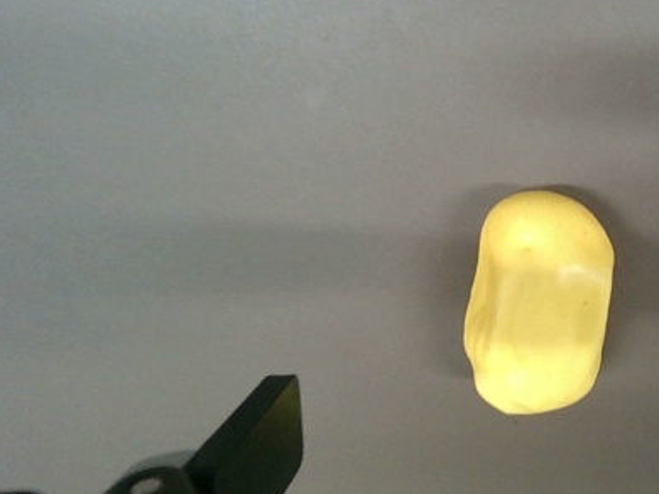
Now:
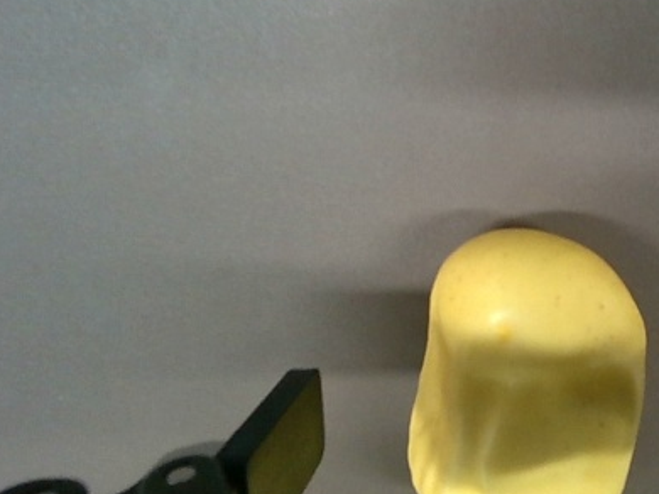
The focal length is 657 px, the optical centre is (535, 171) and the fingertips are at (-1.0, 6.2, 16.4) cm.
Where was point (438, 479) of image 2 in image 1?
[486, 340]
